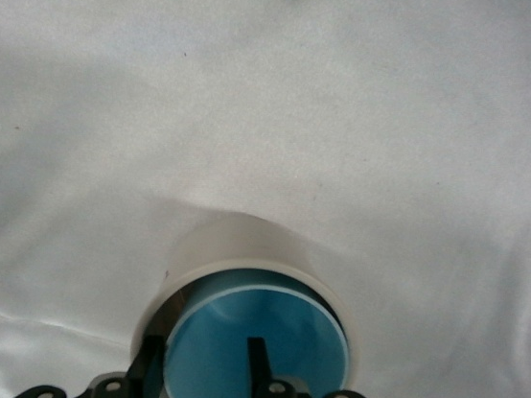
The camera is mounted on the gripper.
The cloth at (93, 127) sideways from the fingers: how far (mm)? Left: 65 mm.
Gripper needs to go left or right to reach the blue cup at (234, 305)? Right.
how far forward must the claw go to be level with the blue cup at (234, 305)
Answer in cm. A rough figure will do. Roughly 6 cm.
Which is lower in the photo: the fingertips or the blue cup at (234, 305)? The fingertips.
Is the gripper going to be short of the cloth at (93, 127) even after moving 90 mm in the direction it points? No.
